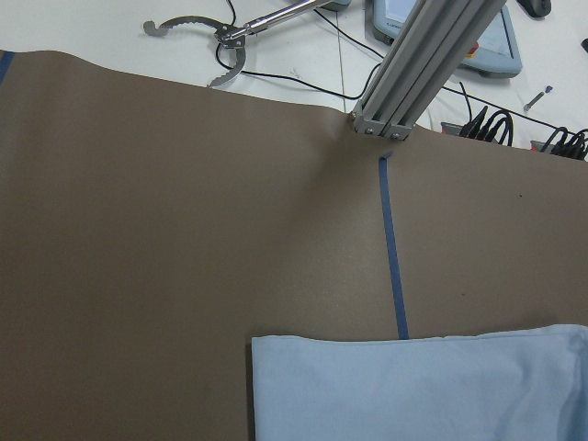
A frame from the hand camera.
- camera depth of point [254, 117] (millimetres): 470
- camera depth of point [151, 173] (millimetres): 404
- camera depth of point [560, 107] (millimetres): 821
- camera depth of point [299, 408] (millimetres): 335
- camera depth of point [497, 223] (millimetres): 490
